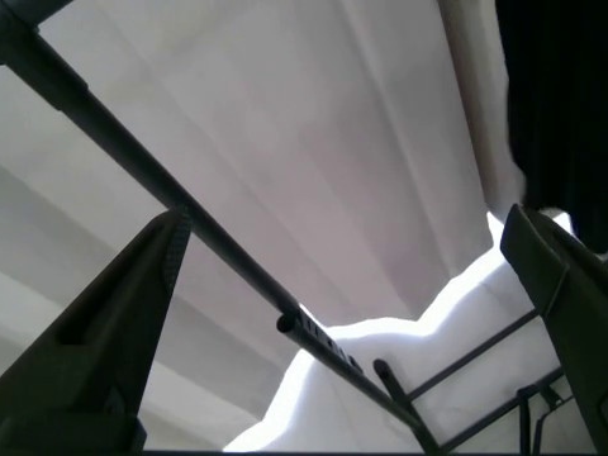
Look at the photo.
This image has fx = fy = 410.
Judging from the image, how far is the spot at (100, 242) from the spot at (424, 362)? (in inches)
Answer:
32.2 in.
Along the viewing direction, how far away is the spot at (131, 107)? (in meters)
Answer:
0.565 m.
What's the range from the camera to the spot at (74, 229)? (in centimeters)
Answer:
65.0 cm.
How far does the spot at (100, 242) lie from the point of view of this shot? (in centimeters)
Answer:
68.5 cm.
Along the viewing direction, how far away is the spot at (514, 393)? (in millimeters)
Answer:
942 mm.
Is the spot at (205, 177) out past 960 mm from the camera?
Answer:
Nope.
